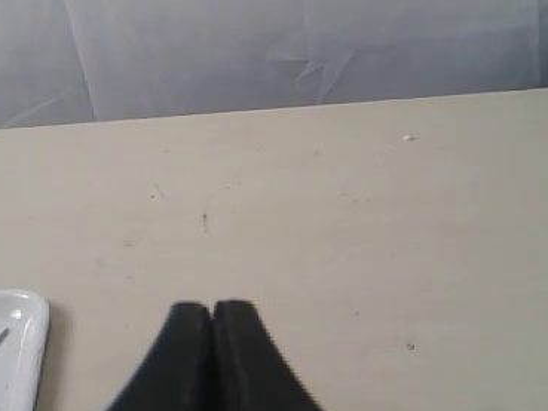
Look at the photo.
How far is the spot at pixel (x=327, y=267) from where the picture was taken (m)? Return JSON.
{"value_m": 0.463}
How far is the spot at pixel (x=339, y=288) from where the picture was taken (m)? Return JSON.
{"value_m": 0.446}
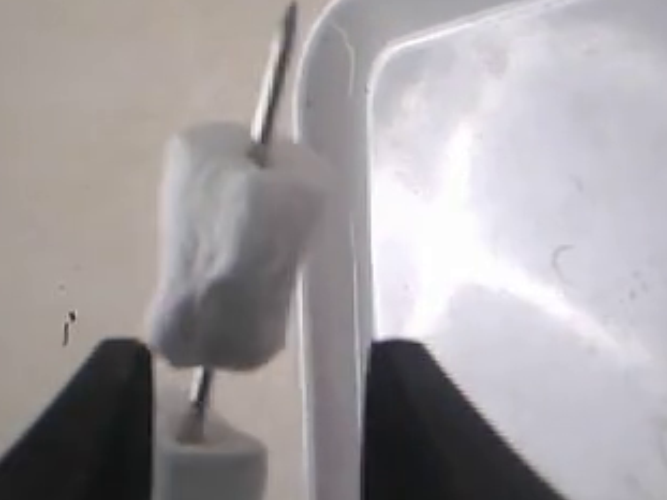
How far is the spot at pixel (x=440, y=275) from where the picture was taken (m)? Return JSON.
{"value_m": 0.232}
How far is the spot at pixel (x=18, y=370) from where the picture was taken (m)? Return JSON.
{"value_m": 0.417}
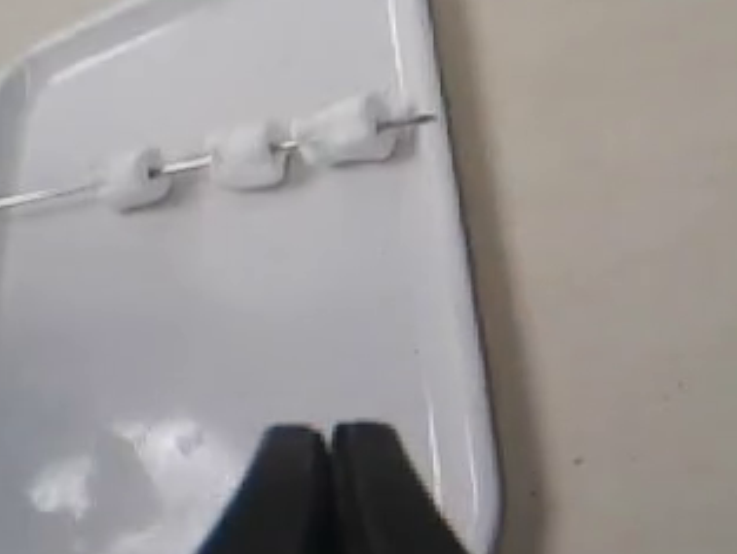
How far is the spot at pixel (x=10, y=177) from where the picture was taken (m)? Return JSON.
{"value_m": 0.442}
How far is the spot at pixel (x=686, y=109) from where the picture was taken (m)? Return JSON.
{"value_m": 0.312}
